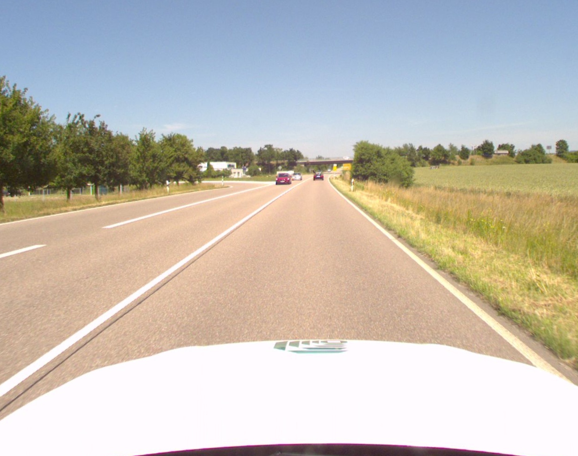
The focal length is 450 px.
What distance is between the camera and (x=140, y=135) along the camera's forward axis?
42144 millimetres

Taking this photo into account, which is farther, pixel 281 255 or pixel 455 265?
pixel 281 255

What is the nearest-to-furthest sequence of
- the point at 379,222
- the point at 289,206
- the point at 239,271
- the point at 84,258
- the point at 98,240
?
1. the point at 239,271
2. the point at 84,258
3. the point at 98,240
4. the point at 379,222
5. the point at 289,206

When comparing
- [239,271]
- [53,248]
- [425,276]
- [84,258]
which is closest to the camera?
[425,276]

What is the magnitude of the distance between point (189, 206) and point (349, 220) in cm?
930

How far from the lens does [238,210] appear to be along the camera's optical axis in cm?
1865

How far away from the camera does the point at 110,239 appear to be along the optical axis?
10.8 m

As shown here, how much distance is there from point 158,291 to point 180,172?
1844 inches

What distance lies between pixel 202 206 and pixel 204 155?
3407 cm

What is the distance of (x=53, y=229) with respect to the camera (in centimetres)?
1295

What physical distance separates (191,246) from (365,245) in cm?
358

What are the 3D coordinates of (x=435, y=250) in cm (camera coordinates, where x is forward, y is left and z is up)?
(790, -256, -37)

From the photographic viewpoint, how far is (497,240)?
1021 cm

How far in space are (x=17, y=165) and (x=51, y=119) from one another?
123 inches

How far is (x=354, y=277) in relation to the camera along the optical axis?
6584mm

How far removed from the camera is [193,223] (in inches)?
547

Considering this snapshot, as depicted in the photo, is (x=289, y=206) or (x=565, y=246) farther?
(x=289, y=206)

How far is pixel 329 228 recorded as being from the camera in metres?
12.0

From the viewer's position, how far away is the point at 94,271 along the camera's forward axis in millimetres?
7351

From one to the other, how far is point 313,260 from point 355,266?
0.95m

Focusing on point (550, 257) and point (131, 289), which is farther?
point (550, 257)

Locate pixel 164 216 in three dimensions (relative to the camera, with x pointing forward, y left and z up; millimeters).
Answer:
(16250, 4379, 447)

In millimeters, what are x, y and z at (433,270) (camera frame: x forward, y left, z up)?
(6903, -2200, -612)
